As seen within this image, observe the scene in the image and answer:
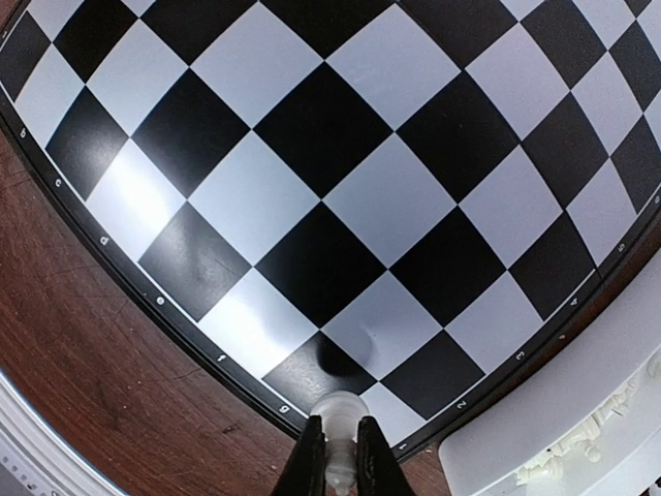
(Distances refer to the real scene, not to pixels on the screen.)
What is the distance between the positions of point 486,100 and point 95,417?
0.797 feet

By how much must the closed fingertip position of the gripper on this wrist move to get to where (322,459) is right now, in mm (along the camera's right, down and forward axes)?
(-5, 0, -14)

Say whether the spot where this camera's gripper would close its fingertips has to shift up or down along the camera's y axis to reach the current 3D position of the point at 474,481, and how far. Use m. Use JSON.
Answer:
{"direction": "down", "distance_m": 0.046}

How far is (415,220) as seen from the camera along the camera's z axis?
4.38 inches

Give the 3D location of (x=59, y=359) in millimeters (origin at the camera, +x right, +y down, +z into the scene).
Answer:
(-150, 62, 142)

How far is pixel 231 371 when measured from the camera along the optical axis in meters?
0.124

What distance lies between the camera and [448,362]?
124mm

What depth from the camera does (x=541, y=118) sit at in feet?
0.340

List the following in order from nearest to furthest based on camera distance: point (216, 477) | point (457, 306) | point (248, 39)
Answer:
point (248, 39) → point (457, 306) → point (216, 477)

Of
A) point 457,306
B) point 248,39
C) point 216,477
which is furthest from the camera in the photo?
point 216,477

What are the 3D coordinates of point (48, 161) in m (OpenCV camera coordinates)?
(-0.114, -0.033, 0.103)

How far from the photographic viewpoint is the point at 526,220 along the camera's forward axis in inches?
4.41

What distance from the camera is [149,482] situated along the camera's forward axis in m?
0.163

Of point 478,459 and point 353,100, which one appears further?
point 478,459

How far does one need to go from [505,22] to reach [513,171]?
0.177ft

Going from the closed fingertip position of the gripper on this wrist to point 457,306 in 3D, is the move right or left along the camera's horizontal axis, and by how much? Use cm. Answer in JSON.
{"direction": "right", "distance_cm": 4.2}

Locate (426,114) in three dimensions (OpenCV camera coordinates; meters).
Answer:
(0.029, -0.041, 0.103)

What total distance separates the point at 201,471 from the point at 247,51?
0.203 m

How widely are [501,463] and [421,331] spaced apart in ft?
0.241

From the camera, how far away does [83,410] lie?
5.91 inches

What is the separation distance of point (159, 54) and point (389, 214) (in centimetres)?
9.6

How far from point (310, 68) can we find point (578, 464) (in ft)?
0.796

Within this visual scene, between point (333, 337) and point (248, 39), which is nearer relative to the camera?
point (248, 39)

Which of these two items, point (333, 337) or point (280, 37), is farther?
point (333, 337)

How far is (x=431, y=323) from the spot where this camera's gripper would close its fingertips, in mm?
50

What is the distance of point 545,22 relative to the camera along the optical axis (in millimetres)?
95

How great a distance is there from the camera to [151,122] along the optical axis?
102mm
